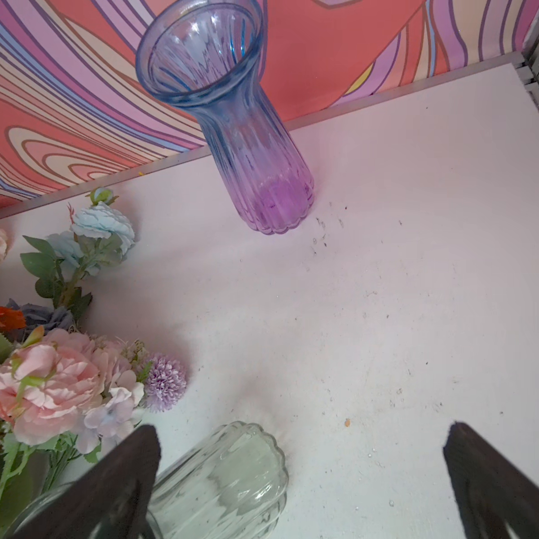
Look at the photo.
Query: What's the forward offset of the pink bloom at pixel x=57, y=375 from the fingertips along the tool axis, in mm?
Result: 125 millimeters
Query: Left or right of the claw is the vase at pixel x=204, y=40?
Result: left
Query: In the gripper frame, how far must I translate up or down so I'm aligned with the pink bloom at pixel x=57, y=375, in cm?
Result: 9.7 centimeters down
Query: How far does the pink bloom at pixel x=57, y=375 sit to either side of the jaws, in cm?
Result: 19.8 centimeters left
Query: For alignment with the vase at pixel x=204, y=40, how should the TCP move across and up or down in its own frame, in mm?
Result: 74 millimeters left; 132 millimeters up
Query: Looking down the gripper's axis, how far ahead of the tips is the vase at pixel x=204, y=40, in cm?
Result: 23.2 centimeters
